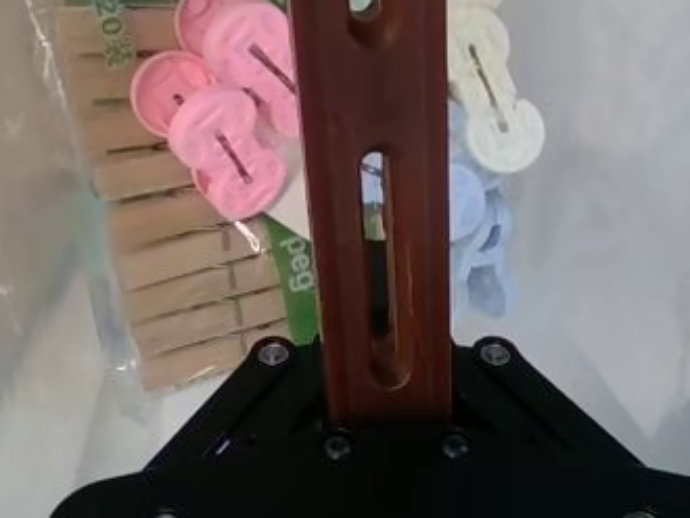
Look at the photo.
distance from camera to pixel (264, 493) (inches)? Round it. I'd say 5in.
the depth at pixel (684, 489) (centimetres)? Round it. Looks like 12cm.
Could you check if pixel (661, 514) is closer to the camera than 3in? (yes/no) No
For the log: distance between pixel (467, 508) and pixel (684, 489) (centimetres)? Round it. The distance is about 3cm.
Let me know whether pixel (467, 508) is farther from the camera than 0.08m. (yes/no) Yes
